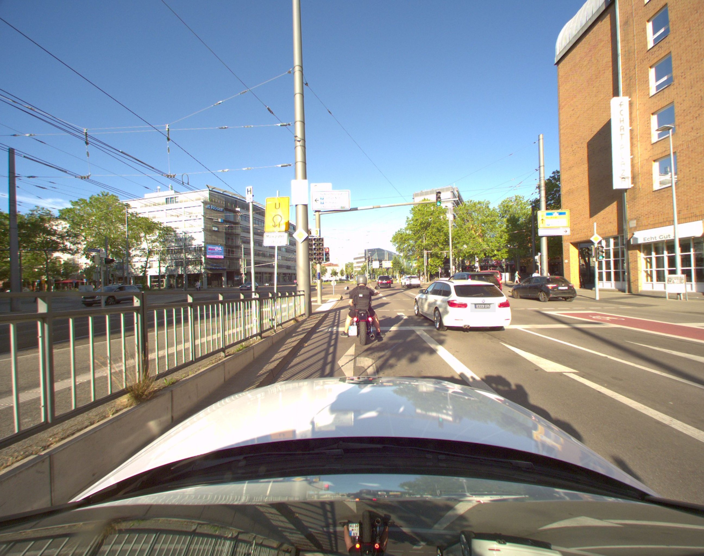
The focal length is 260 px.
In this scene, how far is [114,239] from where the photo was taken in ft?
162

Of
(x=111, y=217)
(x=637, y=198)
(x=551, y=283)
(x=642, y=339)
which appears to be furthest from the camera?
(x=111, y=217)

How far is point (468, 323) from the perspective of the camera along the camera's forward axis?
6.32m

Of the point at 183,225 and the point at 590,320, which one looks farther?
the point at 183,225

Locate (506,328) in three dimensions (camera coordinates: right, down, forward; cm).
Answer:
(395, 137, 697)

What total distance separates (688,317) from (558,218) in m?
11.8

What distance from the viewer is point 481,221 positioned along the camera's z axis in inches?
2480

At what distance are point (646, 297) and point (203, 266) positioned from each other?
74.6 meters

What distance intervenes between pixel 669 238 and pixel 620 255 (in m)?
3.42

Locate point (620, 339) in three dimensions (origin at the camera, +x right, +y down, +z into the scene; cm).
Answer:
(610, 145, 609)

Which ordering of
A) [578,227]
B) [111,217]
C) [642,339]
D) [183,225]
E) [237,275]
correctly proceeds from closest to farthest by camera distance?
[642,339]
[578,227]
[111,217]
[183,225]
[237,275]

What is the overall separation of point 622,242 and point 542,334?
17.7m

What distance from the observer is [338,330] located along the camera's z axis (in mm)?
7633

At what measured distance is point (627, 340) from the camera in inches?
237

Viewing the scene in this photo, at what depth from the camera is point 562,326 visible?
25.1ft

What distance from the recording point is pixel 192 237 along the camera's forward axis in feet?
219

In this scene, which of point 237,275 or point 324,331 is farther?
point 237,275

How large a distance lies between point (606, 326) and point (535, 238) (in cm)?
3202

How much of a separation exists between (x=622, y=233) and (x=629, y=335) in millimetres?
16211

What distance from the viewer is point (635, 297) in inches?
571

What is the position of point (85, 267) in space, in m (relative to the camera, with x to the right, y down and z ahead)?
(-78.57, -2.52, 76.17)

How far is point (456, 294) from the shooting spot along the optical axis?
21.6ft

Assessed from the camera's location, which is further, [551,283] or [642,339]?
[551,283]
